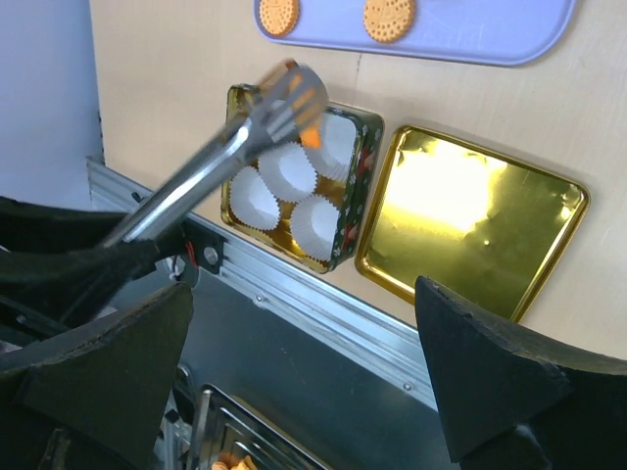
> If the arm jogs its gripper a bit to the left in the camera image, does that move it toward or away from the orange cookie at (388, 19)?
away from
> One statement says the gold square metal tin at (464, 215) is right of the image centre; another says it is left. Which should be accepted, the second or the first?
the first
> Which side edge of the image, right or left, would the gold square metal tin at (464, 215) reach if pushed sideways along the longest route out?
left
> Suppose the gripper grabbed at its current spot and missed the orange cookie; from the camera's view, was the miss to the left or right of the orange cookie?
left
